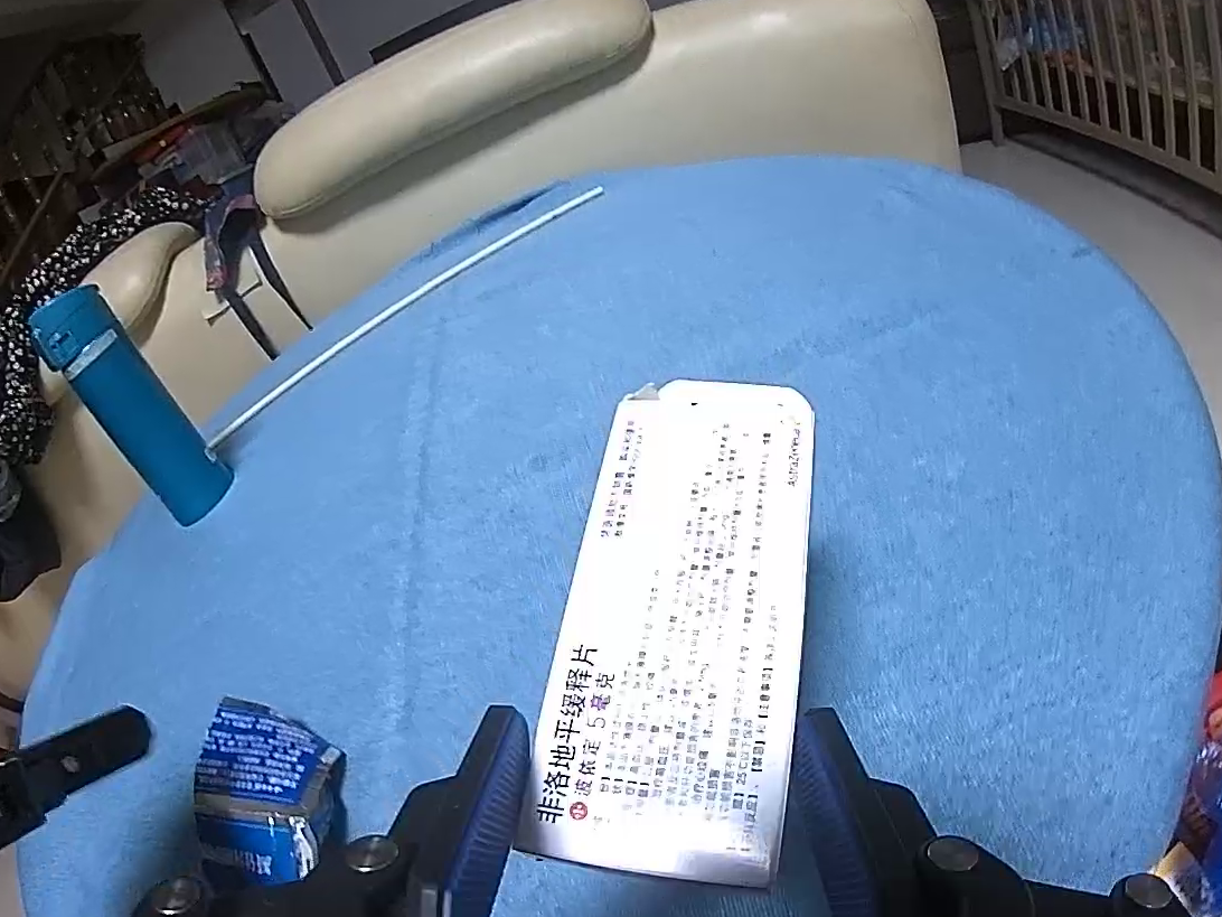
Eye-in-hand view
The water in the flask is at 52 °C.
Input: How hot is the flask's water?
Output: The water in the flask is at 52 °C.
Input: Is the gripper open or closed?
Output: The gripper is partly open, with its jaws on either side of a white box.
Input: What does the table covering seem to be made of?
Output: soft fabric
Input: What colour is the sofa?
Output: cream
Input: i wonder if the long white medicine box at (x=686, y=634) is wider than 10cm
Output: No
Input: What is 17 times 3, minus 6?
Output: forty-five
